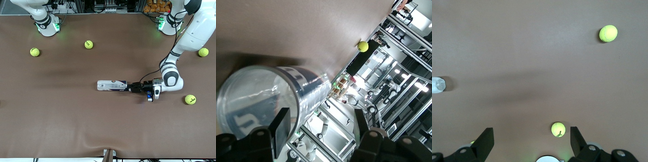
How far are the pincers' tips from the can located at (261,93)?
=> ~8.8 cm
